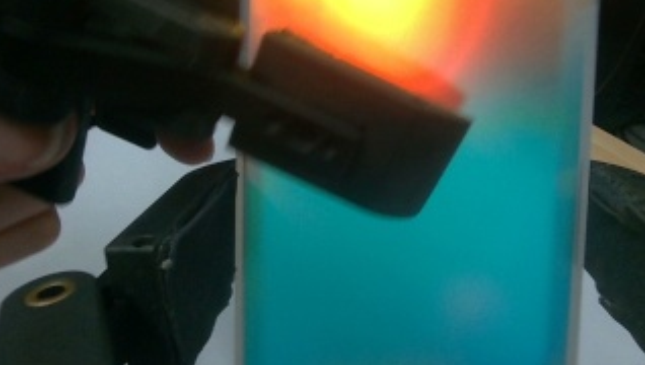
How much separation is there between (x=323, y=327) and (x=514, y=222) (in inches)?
1.51

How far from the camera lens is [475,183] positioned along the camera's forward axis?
0.249 feet

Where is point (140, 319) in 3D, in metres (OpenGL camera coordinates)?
(-0.026, -0.020, -0.068)

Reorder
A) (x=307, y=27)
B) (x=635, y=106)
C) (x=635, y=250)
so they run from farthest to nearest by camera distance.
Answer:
(x=635, y=106)
(x=307, y=27)
(x=635, y=250)

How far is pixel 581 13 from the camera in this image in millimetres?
75

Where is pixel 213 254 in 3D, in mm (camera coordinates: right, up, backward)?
(-18, -12, -79)

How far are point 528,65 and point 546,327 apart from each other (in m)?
0.047

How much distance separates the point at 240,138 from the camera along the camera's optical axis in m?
0.081

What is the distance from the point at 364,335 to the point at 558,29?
0.213ft

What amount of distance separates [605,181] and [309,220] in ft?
0.179

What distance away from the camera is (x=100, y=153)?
0.373 metres

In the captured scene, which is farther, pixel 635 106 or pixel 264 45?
pixel 635 106

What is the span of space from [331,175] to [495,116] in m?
0.032

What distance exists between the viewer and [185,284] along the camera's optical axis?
0.071 m

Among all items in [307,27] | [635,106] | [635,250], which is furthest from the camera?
[635,106]

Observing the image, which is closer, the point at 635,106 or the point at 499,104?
the point at 499,104

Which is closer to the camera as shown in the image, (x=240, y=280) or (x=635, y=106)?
(x=240, y=280)

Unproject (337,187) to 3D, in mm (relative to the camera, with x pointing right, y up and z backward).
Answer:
(3, -1, -82)

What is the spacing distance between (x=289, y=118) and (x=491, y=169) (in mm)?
37

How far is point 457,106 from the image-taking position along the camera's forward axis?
0.283 feet

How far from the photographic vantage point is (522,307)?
0.249ft

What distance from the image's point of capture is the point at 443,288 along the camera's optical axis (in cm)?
7.6

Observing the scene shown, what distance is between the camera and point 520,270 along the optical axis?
76 mm
